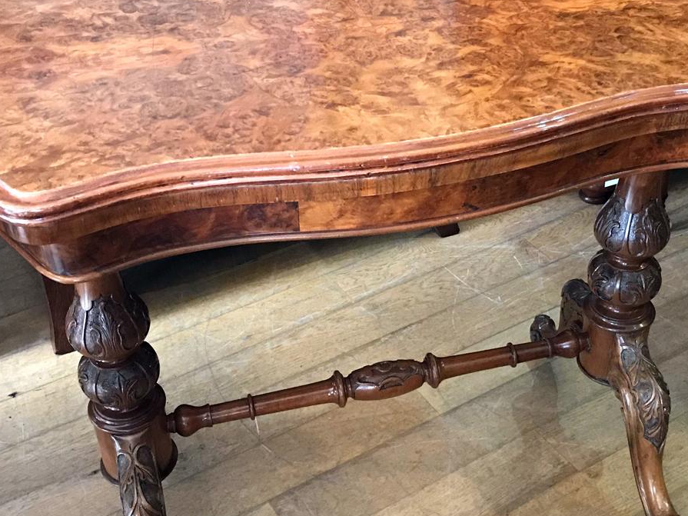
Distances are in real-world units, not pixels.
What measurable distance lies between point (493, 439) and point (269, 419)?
15.2 inches

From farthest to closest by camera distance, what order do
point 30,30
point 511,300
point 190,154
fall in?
1. point 511,300
2. point 30,30
3. point 190,154

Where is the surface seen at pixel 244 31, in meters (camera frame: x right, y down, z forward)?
(-0.12, -0.27, 1.17)

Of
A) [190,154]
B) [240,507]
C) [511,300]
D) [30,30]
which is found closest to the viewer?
[190,154]

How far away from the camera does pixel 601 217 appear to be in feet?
4.50

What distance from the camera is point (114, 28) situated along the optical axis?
1.18 m

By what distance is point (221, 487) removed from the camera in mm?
1581

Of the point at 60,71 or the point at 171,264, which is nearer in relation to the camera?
the point at 60,71

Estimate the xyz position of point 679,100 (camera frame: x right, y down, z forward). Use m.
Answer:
(0.36, -0.17, 1.03)

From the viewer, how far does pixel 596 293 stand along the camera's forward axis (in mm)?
1433

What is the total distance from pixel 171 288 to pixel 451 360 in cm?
77

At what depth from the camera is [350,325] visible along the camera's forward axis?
1.87 meters

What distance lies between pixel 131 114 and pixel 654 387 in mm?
851

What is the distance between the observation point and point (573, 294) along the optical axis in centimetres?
157

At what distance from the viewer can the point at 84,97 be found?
105 cm

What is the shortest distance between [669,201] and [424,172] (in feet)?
4.61

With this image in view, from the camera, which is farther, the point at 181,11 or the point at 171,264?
the point at 171,264

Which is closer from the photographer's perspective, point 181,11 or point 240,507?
point 181,11

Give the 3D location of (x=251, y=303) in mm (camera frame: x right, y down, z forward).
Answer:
(-182, 90, 1952)

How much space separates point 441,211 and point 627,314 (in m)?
0.52

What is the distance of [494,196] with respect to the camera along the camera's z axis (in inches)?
41.2

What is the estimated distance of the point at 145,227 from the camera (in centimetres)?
99

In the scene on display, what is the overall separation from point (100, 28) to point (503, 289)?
3.38 ft
